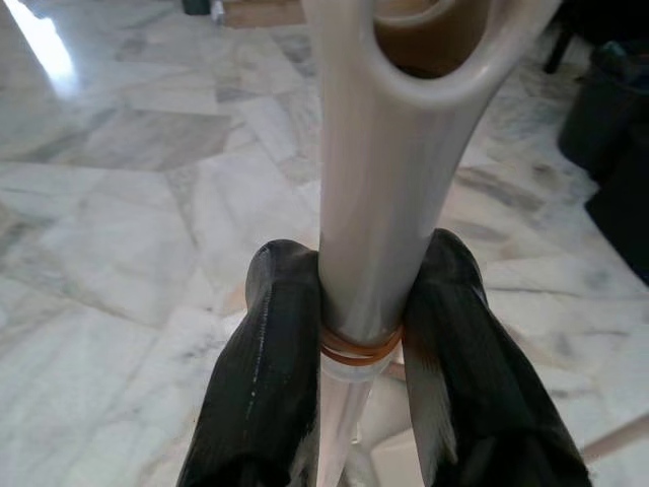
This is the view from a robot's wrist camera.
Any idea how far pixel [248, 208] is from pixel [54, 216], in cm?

approximately 48.5 cm

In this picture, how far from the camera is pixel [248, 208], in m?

approximately 1.067 m

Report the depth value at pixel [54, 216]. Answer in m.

approximately 1.030 m

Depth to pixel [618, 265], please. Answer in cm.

approximately 99.1 cm

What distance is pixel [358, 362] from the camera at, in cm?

approximately 9.5 cm

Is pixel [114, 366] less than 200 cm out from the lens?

yes

